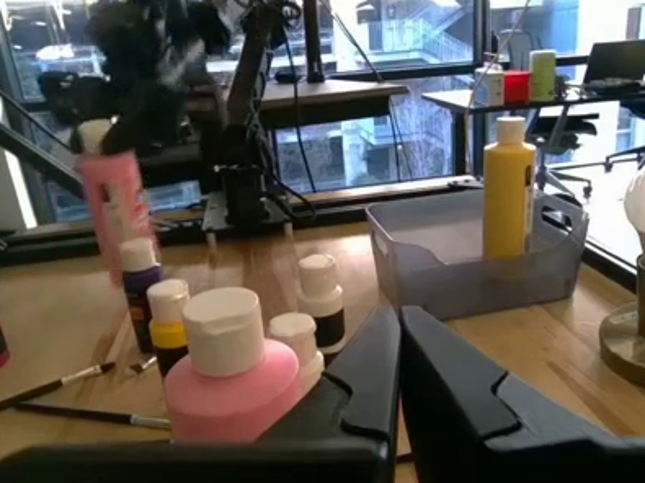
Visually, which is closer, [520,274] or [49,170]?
[520,274]

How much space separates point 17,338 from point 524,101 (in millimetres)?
2342

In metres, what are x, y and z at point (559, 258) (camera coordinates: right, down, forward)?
(0.221, 0.016, 0.482)

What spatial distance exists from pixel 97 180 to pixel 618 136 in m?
3.657

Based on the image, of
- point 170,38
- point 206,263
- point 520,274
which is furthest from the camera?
point 206,263

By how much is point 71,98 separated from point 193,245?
289mm

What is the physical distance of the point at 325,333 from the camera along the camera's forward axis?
1.282 ft

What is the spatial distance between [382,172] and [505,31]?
46.85 inches

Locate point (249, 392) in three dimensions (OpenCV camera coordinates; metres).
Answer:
(-0.025, 0.051, 0.183)

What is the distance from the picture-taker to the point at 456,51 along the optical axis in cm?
346.1

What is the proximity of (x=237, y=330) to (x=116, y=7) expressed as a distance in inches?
16.70

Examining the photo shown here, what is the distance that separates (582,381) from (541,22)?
3.646 meters

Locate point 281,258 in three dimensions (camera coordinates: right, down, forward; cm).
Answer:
(-5.0, 2.2, 67.7)

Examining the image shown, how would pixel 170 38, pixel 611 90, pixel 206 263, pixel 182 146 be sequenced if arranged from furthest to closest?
pixel 611 90 > pixel 182 146 > pixel 206 263 > pixel 170 38

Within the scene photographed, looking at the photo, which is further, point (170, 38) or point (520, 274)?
point (170, 38)

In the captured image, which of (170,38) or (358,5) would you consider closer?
(170,38)

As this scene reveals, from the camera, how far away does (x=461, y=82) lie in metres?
3.533

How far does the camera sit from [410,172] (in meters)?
3.477

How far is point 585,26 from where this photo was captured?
345.1cm

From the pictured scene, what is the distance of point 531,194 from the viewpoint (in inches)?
19.77

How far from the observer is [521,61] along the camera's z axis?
9.466 ft

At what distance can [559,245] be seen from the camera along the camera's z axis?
1.563ft

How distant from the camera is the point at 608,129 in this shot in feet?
10.985
